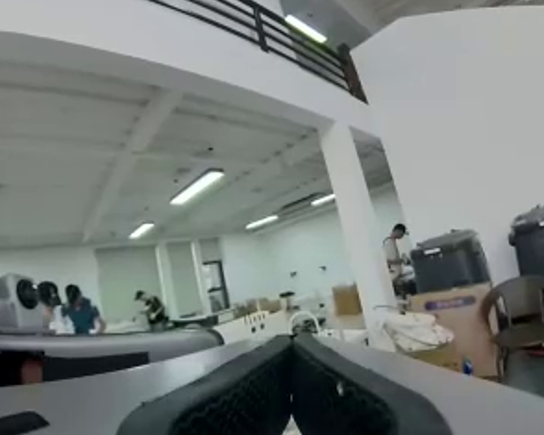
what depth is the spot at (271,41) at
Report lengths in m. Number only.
2.322
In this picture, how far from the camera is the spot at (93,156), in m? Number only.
2.527
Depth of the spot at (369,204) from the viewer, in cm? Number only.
229.9
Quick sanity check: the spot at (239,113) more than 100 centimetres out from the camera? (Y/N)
Y
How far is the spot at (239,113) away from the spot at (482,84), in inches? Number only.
91.9
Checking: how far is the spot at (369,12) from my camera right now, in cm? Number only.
466.7
